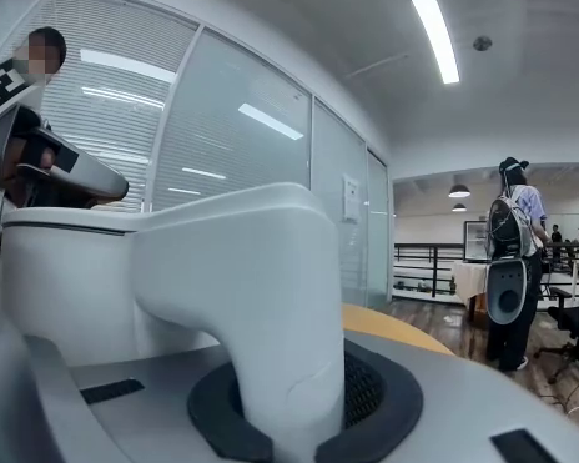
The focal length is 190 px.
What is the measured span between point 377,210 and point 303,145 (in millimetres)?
1548

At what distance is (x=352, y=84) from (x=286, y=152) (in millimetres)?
1824

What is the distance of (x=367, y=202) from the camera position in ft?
7.117

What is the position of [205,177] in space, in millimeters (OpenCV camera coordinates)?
(-435, -273, 925)

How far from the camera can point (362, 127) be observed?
2.161 metres

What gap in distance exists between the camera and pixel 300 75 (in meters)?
1.407

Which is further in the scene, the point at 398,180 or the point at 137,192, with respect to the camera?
the point at 398,180

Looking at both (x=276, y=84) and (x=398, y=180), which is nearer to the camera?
(x=276, y=84)

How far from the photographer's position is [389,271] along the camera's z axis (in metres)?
2.730

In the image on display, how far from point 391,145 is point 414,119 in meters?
0.634

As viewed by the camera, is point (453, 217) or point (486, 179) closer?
point (486, 179)

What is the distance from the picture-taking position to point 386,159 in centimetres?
267.4

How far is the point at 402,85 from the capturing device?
7.067ft

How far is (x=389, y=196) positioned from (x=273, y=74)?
2434 millimetres

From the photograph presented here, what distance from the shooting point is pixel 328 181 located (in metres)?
1.625

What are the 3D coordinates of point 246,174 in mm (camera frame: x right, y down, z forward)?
(-256, -336, 1083)

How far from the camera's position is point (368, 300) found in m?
2.221

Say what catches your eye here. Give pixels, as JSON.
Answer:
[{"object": "handle", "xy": [250, 300]}]
